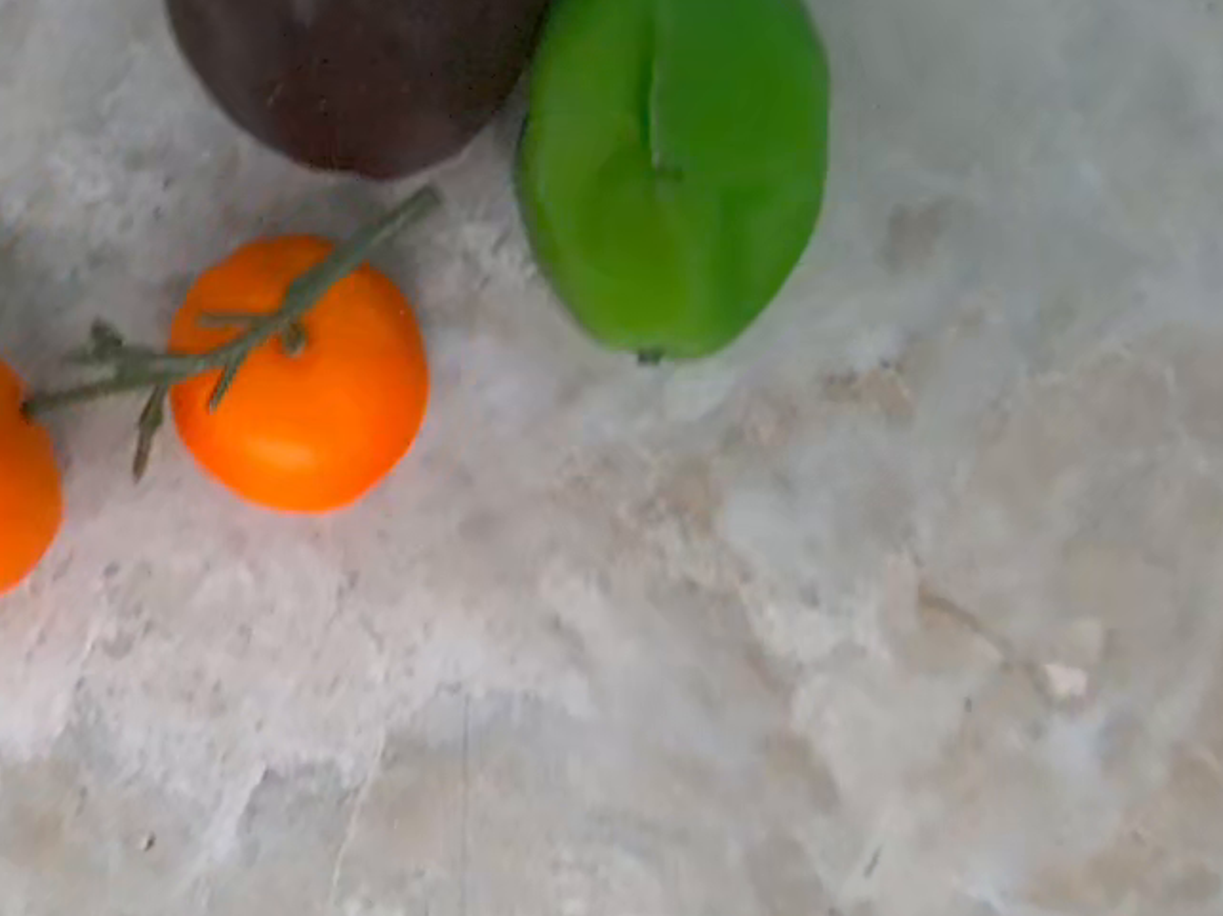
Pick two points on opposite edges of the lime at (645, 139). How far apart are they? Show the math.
True span ≈ 4.6 cm
Opposite edges: (521, 136), (828, 144)
Apparent span = √((828 − 521)² + (144 − 136)²) = 307 px
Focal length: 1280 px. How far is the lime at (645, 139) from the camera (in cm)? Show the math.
Depth = focal length × true span / apparent span = 1280 × 4.6 / 307 = 19.2 cm
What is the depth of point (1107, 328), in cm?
23.7
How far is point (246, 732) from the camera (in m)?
0.222
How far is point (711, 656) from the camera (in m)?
0.227
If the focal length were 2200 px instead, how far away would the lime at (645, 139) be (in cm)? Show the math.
Depth = focal length × true span / apparent span = 2200 × 4.6 / 307 = 33.0 cm
